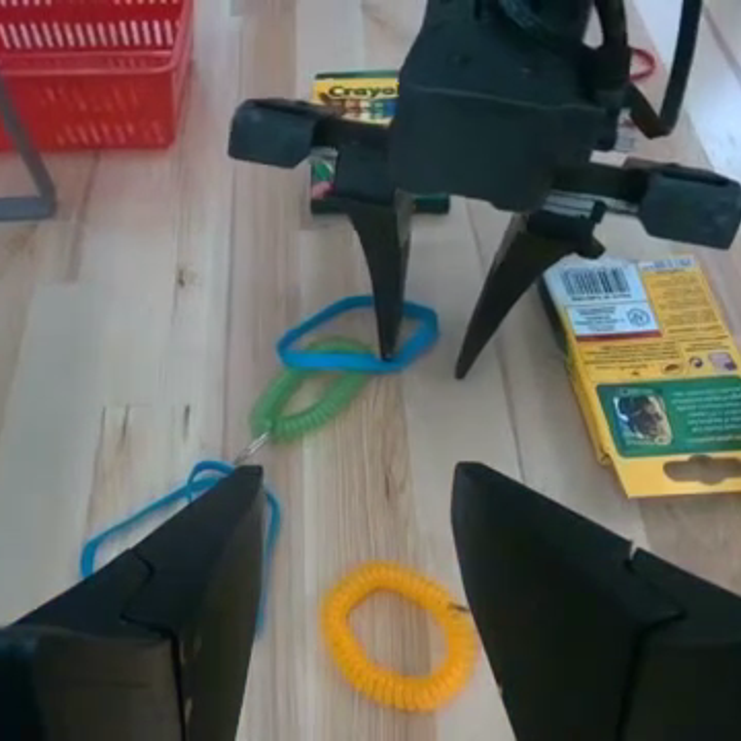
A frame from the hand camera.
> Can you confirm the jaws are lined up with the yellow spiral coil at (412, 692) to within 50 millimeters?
No.
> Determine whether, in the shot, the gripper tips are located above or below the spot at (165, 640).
Above.
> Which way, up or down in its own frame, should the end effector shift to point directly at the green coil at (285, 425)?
Down.
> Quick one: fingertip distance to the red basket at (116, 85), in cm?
29.5 centimeters.
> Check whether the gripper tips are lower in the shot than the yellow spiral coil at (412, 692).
No.
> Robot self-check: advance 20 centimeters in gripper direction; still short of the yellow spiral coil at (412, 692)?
No.
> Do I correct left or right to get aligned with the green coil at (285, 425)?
Left.
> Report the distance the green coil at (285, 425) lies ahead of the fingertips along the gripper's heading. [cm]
16.3 centimeters.
